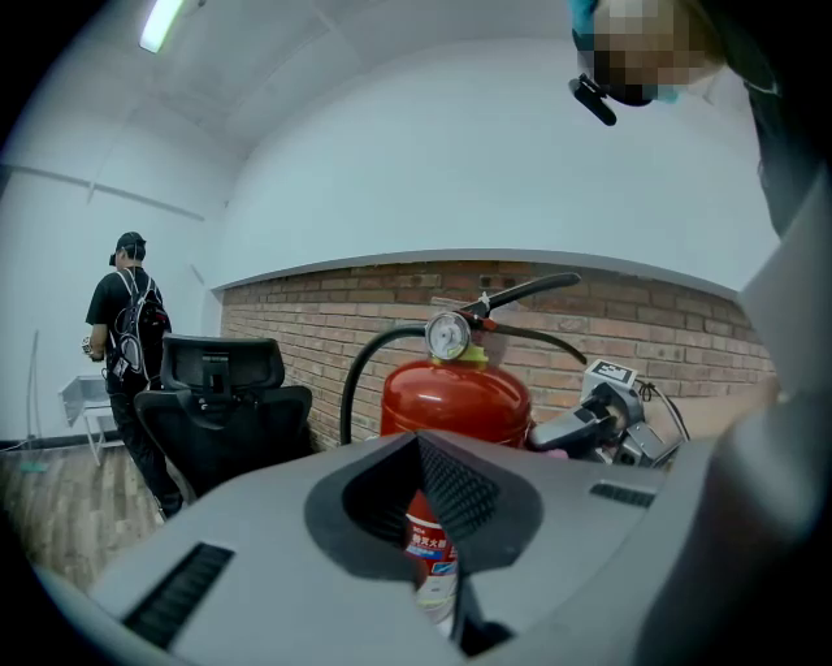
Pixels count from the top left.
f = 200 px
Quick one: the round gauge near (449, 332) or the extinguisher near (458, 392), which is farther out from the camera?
the round gauge
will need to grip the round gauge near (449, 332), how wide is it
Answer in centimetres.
3.5 cm
